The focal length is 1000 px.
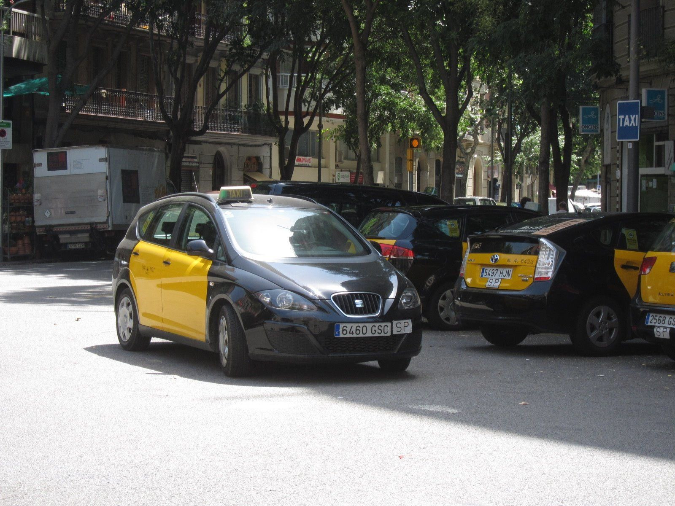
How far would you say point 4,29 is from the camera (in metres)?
29.1

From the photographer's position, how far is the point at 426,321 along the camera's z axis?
13.8 metres

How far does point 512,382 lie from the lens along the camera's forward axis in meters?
8.60

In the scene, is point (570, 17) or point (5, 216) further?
point (5, 216)

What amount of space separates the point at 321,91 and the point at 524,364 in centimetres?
3067

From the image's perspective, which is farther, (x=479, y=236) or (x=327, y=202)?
(x=327, y=202)

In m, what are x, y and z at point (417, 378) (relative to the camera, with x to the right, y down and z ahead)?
(0.69, 1.09, 8.69)

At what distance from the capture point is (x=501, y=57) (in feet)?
69.8

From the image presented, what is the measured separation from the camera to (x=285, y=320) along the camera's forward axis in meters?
7.97

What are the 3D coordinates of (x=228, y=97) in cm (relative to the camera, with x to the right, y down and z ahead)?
(-535, -768, 4922)

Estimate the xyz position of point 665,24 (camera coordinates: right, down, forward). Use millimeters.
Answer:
(7630, -5317, 23219)

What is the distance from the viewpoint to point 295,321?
7.96 metres

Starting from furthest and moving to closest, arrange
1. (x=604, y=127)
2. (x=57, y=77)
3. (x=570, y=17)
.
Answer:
(x=57, y=77) → (x=604, y=127) → (x=570, y=17)

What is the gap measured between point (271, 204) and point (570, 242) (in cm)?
319

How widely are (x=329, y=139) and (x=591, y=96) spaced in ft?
83.4

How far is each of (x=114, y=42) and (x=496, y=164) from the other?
42824mm

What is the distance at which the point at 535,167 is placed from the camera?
7625 cm

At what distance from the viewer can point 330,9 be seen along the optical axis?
88.0ft

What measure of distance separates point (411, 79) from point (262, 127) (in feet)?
49.8

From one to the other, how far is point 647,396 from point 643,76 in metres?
17.8

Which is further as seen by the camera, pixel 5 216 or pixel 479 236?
pixel 5 216

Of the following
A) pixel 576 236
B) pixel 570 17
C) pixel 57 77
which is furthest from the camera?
pixel 57 77

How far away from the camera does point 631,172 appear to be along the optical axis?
16.2 metres
